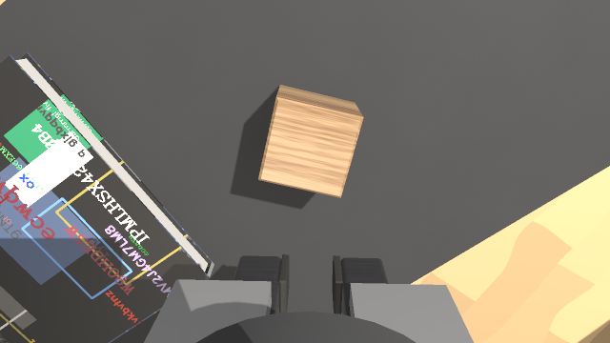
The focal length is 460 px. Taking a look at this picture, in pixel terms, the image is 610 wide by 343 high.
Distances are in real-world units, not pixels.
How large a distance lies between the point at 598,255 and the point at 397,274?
104mm

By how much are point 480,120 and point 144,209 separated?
162mm

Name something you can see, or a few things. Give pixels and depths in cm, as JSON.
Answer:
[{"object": "block", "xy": [311, 141], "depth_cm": 18.3}]

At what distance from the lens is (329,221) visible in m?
0.23

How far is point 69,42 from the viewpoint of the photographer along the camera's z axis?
0.668 ft

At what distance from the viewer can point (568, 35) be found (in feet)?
0.67

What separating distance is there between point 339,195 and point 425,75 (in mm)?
69

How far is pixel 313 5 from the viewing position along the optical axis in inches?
7.84

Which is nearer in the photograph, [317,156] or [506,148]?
[317,156]

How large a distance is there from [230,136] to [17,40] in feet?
0.33

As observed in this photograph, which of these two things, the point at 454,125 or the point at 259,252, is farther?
the point at 259,252

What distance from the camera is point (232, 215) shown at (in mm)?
231

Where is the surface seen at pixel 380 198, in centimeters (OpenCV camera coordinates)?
(3.7, 1.3, 22.8)

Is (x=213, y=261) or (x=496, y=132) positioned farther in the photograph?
(x=213, y=261)

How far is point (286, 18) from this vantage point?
201 mm

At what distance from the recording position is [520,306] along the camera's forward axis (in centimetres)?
24.9

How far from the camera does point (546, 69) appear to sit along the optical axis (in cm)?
20.8

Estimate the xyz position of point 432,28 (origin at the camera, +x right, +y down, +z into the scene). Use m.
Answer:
(0.056, -0.063, 0.202)
